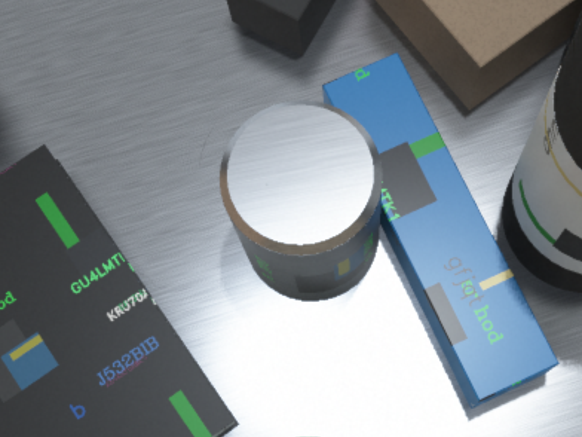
### The book at (39, 357) and the can at (305, 198): which one is nearer to the camera?
The can

### Say whether the surface at (413, 156) is located less than 100 cm from the camera that shot this.
Yes

### Compute the norm of the vector from the surface at (413, 156) to the can at (305, 198).
10.1 cm

### Is the surface at (100, 350) nearer than 23 cm to the camera or not?
No

